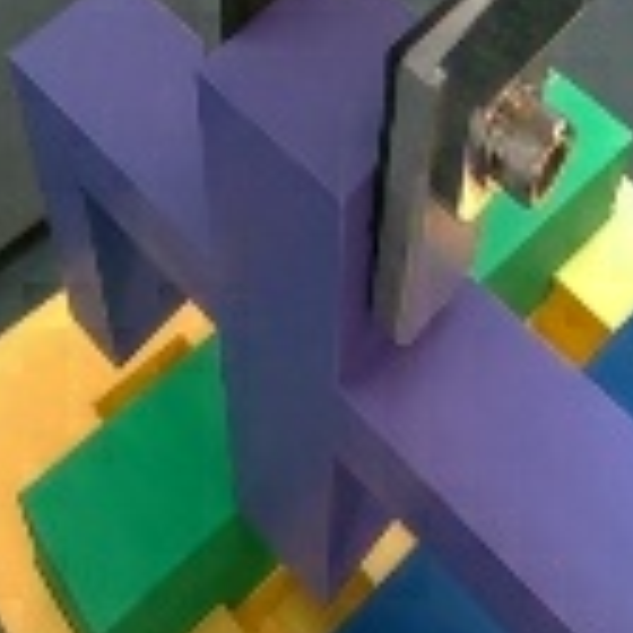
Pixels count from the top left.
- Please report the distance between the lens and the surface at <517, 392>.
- 15.0 centimetres
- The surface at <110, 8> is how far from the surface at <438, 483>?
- 10.9 centimetres
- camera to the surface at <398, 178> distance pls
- 12.1 centimetres
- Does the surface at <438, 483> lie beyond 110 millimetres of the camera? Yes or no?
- yes
